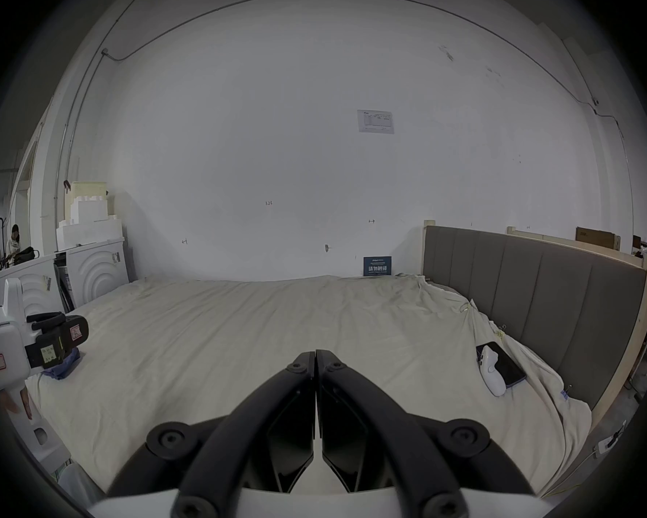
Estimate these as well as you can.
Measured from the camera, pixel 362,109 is 1065 mm away.
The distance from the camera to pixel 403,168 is 1135 mm.
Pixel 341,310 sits 761 mm from the camera.
